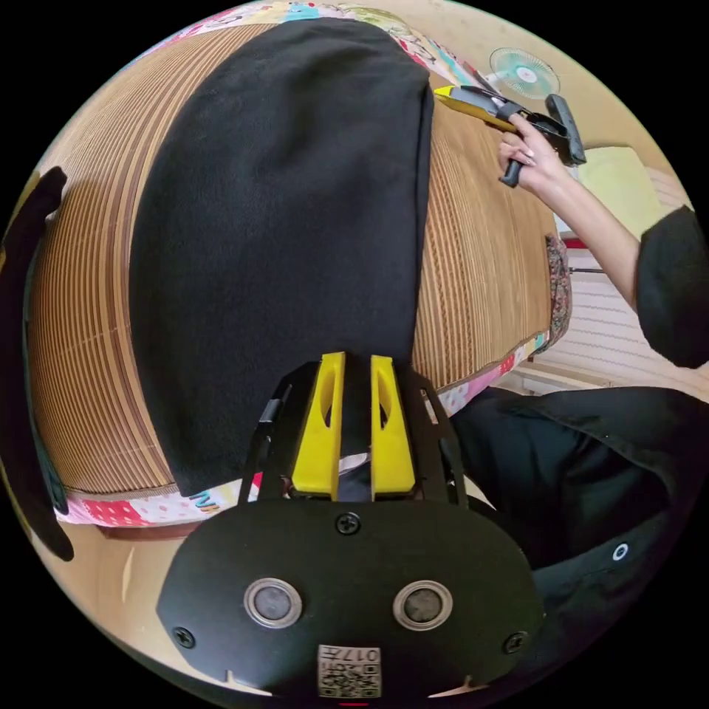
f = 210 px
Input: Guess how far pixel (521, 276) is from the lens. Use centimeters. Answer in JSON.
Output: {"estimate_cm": 42.2}
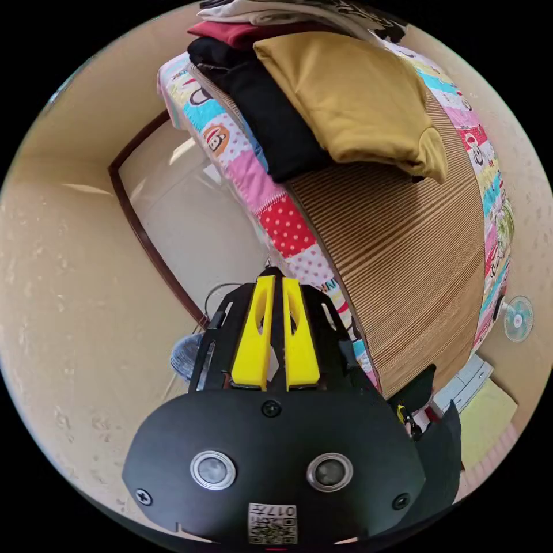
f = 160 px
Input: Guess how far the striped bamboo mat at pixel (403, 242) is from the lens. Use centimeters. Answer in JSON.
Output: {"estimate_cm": 35.1}
